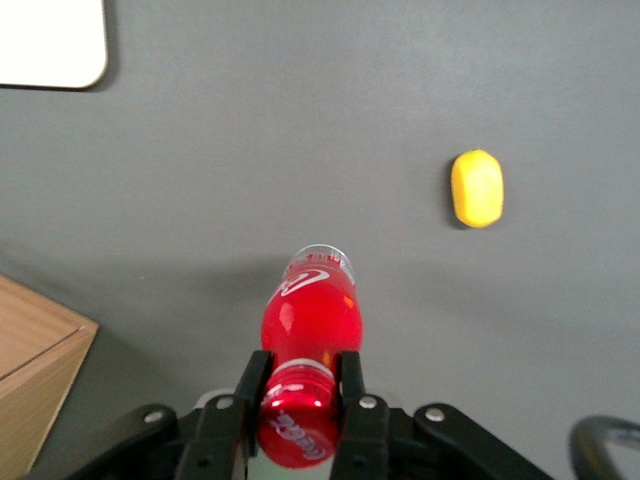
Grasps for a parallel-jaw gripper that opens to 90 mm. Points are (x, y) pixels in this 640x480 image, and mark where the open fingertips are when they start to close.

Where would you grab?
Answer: [[439, 209], [503, 165]]

